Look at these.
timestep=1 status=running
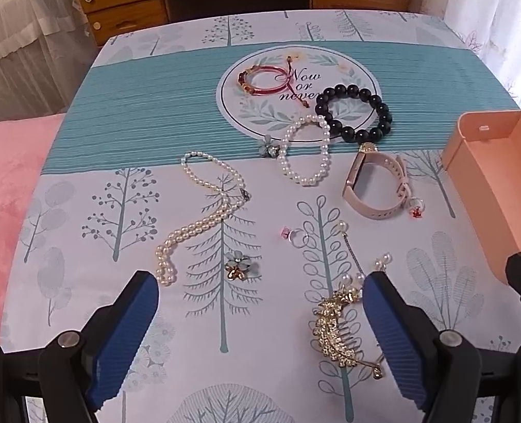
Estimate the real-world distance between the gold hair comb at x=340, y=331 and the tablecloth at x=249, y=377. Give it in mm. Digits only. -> 75
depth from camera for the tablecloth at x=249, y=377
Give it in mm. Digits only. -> 211
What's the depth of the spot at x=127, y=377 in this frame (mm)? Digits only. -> 212
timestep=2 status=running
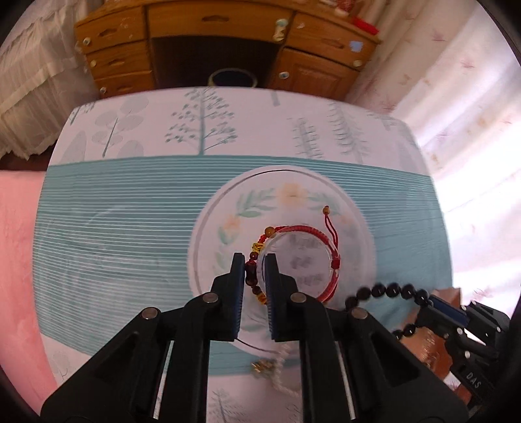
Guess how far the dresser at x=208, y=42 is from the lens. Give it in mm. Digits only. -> 534
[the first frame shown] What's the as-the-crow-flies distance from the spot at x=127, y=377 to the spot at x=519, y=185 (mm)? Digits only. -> 432
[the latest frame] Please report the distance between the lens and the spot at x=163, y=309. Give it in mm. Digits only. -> 150
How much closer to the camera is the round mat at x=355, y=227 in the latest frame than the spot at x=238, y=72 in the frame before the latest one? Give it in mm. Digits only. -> 181
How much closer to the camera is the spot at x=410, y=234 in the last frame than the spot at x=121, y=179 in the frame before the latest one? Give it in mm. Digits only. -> 86
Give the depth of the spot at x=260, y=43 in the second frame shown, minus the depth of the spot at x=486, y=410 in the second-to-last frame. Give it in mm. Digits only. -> 377
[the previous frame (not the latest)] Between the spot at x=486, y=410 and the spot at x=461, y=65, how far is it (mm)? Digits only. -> 469
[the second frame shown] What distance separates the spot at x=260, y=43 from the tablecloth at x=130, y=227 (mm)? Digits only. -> 725
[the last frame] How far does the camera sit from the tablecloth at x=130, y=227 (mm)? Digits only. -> 169
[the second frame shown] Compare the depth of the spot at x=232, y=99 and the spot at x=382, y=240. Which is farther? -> spot at x=232, y=99
